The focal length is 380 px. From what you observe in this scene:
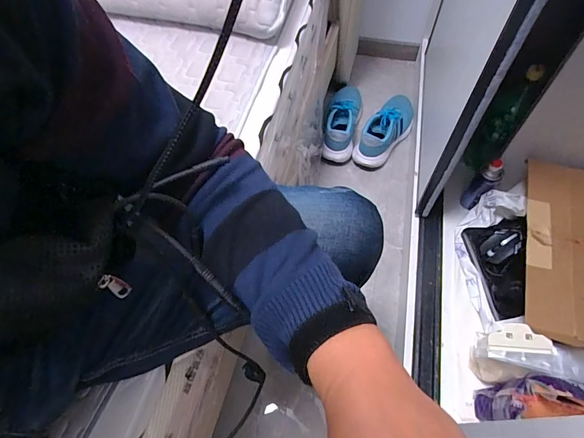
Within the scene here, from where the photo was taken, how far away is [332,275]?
29.8cm

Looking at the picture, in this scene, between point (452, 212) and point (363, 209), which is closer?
point (363, 209)

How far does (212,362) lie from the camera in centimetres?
53.3

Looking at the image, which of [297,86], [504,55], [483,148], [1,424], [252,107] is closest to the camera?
[1,424]

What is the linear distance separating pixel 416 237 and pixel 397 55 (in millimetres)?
858

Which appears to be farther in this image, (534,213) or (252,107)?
(534,213)

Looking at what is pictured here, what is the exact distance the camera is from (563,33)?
69.8 centimetres

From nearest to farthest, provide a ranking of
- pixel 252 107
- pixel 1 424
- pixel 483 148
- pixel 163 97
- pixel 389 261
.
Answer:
1. pixel 163 97
2. pixel 1 424
3. pixel 252 107
4. pixel 483 148
5. pixel 389 261

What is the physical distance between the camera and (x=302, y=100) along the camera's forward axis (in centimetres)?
81.2

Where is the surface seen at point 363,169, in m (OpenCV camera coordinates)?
(0.220, -0.152, 1.161)

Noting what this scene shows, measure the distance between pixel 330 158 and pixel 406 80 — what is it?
46.2 cm

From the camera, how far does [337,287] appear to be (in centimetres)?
29.0

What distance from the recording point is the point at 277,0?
2.279ft

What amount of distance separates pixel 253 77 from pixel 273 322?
20.66 inches

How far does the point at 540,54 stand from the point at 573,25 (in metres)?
0.069

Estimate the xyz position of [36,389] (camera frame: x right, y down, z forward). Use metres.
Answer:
(-0.243, 0.163, 0.358)

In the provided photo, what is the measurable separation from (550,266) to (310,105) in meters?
0.617

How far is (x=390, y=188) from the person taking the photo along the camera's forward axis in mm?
1128

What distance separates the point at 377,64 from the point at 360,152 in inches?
21.32

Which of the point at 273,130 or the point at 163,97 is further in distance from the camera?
the point at 273,130

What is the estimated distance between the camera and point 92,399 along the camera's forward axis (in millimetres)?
446

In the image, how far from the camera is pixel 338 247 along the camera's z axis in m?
0.394

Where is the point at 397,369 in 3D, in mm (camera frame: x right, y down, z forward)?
(72, 104, 258)
